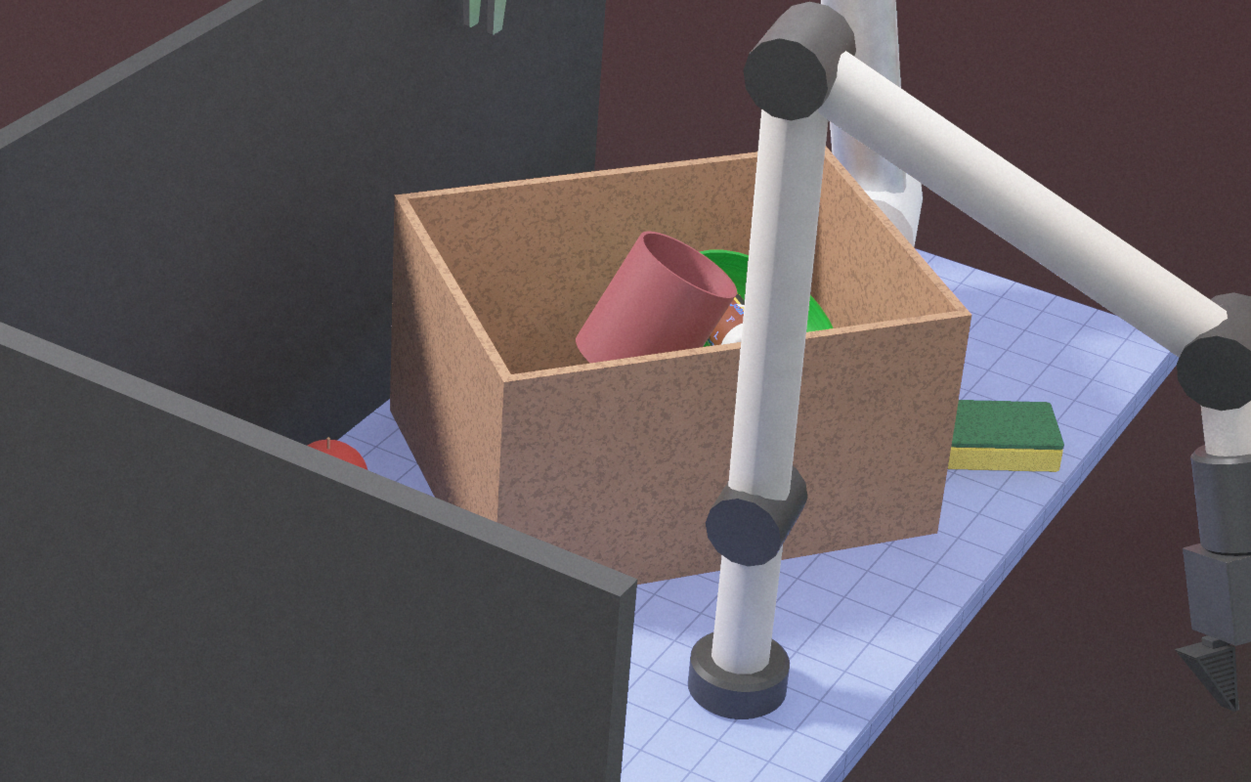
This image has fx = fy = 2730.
### Which is the more faraway one, the spot at x=948, y=670 or the spot at x=597, y=479?
From the camera's viewpoint, the farther of the spot at x=948, y=670 and the spot at x=597, y=479 is the spot at x=948, y=670.

### Report the depth value at the mug near x=657, y=302. (in m)
Along the camera's viewing axis, the mug near x=657, y=302 is 2.16 metres out.

### What is the distance between the camera and the sponge near x=1006, y=437 in m?
Looking through the camera, the sponge near x=1006, y=437 is about 2.42 metres away.

